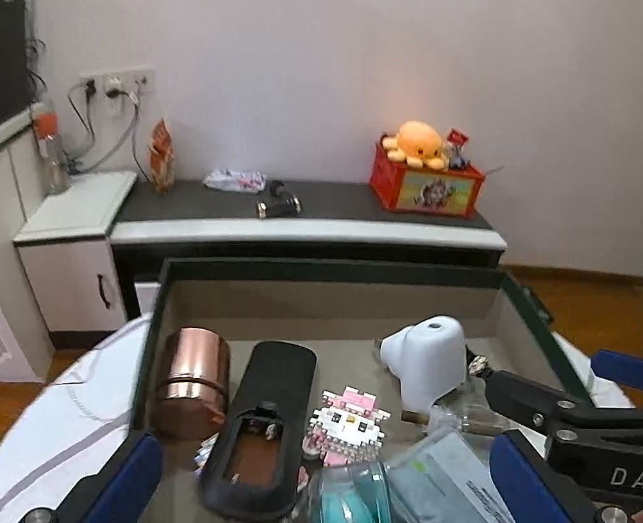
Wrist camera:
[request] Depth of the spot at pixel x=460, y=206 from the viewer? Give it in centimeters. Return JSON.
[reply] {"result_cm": 127.1}
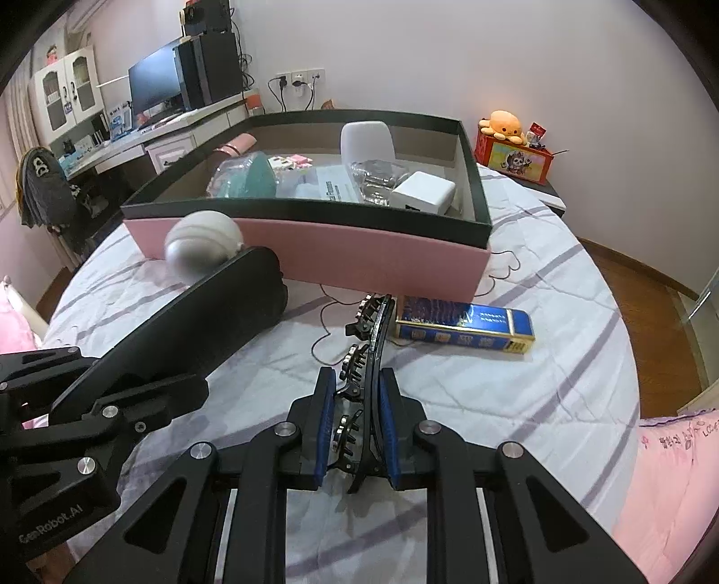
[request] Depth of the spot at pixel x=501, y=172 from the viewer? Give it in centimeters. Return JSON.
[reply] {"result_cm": 97.5}
